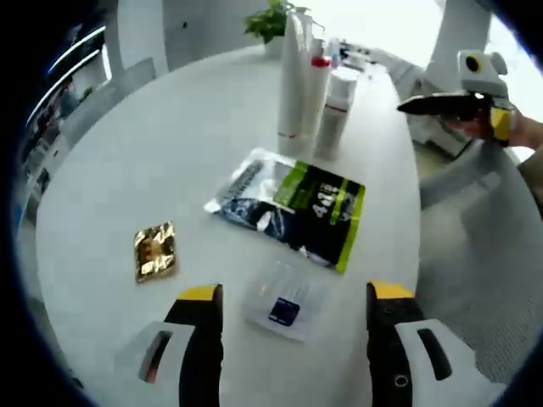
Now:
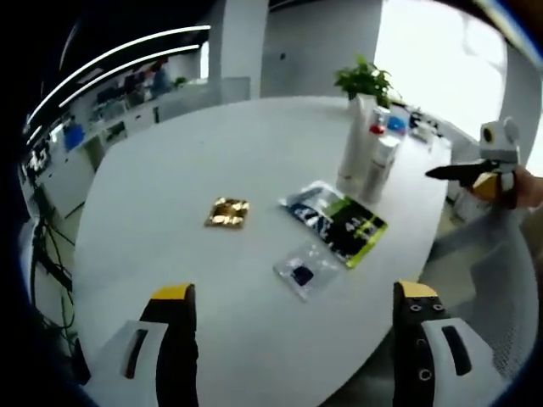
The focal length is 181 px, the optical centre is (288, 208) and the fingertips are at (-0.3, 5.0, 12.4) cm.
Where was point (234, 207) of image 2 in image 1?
[157, 240]
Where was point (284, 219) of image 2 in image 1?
[225, 232]
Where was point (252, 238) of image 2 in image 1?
[196, 280]
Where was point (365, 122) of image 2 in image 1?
[304, 55]
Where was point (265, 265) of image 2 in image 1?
[230, 317]
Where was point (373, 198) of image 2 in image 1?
[335, 153]
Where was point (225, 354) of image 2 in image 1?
out of view
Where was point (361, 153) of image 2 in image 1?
[306, 96]
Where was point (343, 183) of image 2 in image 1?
[287, 144]
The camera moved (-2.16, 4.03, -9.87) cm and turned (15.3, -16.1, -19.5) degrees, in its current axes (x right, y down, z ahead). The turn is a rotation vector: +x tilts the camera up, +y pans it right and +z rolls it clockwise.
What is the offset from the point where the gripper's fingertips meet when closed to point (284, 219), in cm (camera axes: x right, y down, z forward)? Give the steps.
In image 1: (225, 232)
Lens distortion: small
Corrected for the turn = (225, 232) rotated by (-15.3, 16.1, 19.5) degrees = (263, 266)
Shift in y = 266 - 219 = 47 px
Pixels from centre = 266 - 208 = 58 px
Depth = (focal length * move down - pixels from centre * move ahead) / shift = (181 * 4.03 - 58 * (-9.87)) / 47 = (729.43 - (-572.46)) / 47 = 1301.89 / 47 = 27.7 cm
Right of the camera = (x - centre x) * depth / focal length = (284 - 288) * 27.7 / 181 = -0.6 cm
Down from the camera = (y - centre y) * depth / focal length = (219 - 208) * 27.7 / 181 = 1.7 cm
From the fingertips = (right, down, depth) - fingertips = (-0.6, 1.7, 27.7) - (-0.3, 5.0, 12.4) = (-0.3, -3.3, 15.3) cm
Would the fingertips close on that exact spot? no
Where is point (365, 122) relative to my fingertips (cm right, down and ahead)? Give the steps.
In image 1: (304, 55)
Lens distortion: large, but it has little effect on this depth
Corrected for the turn = (304, 55) rotated by (-15.3, 16.1, 19.5) degrees = (391, 134)
Shift in x = 391 - 365 = 26 px
Pixels from centre = 391 - 288 = 103 px
Depth = (focal length * move right - pixels from centre * move ahead) / shift = (181 * (-2.16) - 103 * (-9.87)) / 26 = (-390.96 - (-1016.61)) / 26 = 625.65 / 26 = 24.1 cm
Right of the camera ≈ 12.0 cm
Down from the camera ≈ -13.4 cm
From the fingertips = (right, down, depth) - fingertips = (12.0, -13.4, 24.1) - (-0.3, 5.0, 12.4) = (12.3, -18.4, 11.7) cm
Would the fingertips close on that exact spot? no
